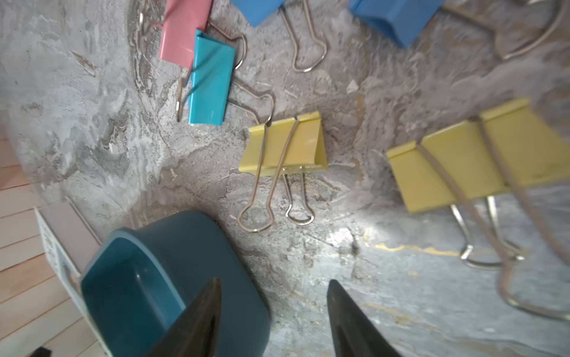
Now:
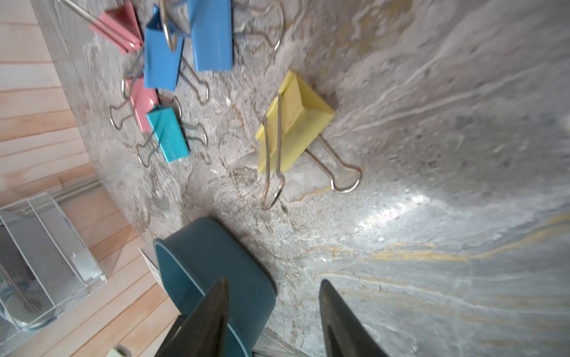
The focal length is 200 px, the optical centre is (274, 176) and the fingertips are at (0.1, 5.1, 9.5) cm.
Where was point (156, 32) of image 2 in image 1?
out of view
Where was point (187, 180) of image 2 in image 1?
[188, 153]
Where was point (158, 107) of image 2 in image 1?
[206, 36]
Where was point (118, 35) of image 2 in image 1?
out of view
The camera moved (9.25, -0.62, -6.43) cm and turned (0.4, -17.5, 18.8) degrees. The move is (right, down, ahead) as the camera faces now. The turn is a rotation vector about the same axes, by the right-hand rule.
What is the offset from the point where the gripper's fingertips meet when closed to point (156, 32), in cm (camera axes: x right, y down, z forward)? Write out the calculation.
Same point in image 1: out of view, so can't triangulate
Depth ≈ 14.4 cm
Right of the camera ≈ -8.5 cm
Down from the camera ≈ -9.7 cm
From the fingertips = (right, down, depth) - fingertips = (-8.5, -9.7, 14.4) - (0.1, 5.1, 9.5) = (-8.6, -14.8, 4.9) cm
Between the fingers? no
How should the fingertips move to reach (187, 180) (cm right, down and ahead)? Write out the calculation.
Same point in image 1: (188, 153)
Lens distortion: small
Corrected for the turn = (188, 153) rotated by (-0.4, 17.5, -18.8) degrees = (251, 173)
Parallax in x = 251 - 187 = 64 px
Pixels from centre = 251 - 274 = -23 px
Depth = (focal length * move right - pixels from centre * move ahead) / parallax = (200 * 9.25 - (-23) * (-6.43)) / 64 = (1850 - 147.89) / 64 = 1702.11 / 64 = 26.6 cm
Right of the camera = (x - centre x) * depth / focal length = (187 - 274) * 26.6 / 200 = -11.6 cm
Down from the camera = (y - centre y) * depth / focal length = (180 - 176) * 26.6 / 200 = 0.5 cm
From the fingertips = (right, down, depth) - fingertips = (-11.6, 0.5, 26.6) - (0.1, 5.1, 9.5) = (-11.7, -4.6, 17.1) cm
Between the fingers? no
